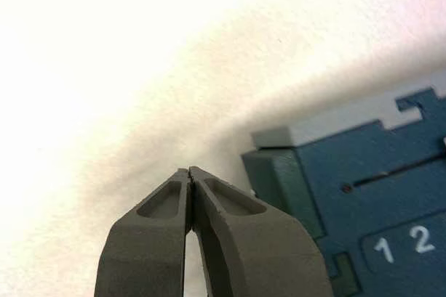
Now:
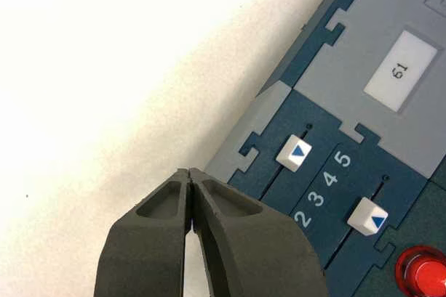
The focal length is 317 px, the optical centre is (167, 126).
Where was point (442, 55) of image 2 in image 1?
out of view
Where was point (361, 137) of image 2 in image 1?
out of view
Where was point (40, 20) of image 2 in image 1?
[12, 54]
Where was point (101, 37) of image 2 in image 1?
[92, 79]
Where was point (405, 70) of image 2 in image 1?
out of view
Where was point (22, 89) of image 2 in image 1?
out of view
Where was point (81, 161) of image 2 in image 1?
[62, 245]
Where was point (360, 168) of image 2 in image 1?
out of view
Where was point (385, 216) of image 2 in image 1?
out of view
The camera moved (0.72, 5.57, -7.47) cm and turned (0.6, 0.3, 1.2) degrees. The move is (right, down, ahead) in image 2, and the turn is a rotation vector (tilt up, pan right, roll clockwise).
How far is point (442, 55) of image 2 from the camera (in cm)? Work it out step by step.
In image 1: out of view, so can't triangulate
Depth ≈ 20.3 cm
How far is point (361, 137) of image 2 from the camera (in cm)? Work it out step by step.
In image 1: out of view, so can't triangulate
Depth ≈ 20.1 cm
